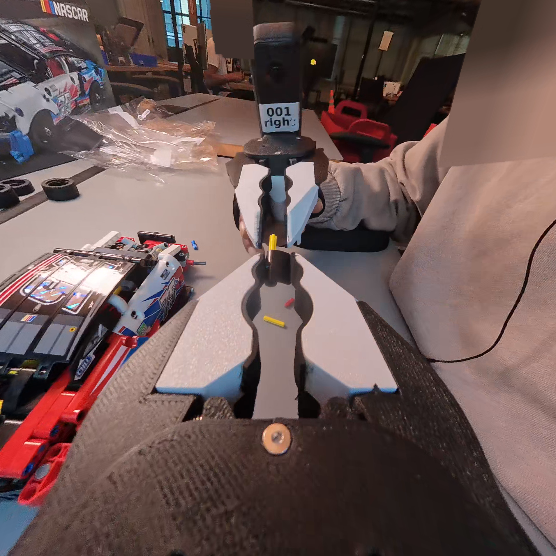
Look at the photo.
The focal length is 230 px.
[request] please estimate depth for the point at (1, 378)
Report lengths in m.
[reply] 0.136 meters
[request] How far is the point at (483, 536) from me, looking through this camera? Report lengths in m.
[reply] 0.038 meters
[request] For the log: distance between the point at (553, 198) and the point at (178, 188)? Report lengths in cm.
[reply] 51.5 centimeters
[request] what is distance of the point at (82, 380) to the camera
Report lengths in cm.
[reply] 14.4 centimeters
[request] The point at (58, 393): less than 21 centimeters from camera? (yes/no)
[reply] Yes
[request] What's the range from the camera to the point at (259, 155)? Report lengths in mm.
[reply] 224 millimeters
